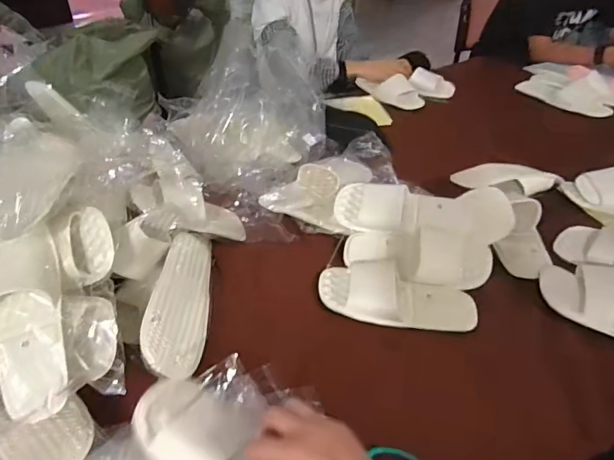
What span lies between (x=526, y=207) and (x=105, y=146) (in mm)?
772

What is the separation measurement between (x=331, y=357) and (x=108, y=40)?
1714 millimetres

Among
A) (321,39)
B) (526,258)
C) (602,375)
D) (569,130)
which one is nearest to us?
(602,375)

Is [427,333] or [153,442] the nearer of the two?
[153,442]

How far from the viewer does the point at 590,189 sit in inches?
38.27

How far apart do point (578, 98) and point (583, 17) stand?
0.893 meters

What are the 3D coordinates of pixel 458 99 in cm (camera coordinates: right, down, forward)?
(41.0, -37.0, 131.4)

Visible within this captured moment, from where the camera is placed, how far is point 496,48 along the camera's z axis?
6.788ft

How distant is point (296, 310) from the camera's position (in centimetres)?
76.5

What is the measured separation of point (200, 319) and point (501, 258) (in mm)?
524

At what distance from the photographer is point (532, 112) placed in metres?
1.280

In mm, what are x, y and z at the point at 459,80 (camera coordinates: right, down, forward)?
(434, -445, 1373)

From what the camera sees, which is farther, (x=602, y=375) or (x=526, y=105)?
(x=526, y=105)

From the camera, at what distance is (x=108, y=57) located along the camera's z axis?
169.7 centimetres

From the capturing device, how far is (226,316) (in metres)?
0.719

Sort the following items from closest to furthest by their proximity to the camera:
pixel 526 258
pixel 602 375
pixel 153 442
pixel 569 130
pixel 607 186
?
pixel 153 442 < pixel 602 375 < pixel 526 258 < pixel 607 186 < pixel 569 130

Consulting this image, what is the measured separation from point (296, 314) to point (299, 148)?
0.411m

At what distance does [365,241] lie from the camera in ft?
2.771

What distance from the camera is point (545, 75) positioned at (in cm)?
137.5

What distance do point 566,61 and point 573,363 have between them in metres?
1.396

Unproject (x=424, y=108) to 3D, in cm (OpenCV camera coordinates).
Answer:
(31.3, -34.0, 128.5)

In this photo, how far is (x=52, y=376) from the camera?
1.694 ft

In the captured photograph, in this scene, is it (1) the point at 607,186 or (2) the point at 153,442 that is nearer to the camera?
(2) the point at 153,442
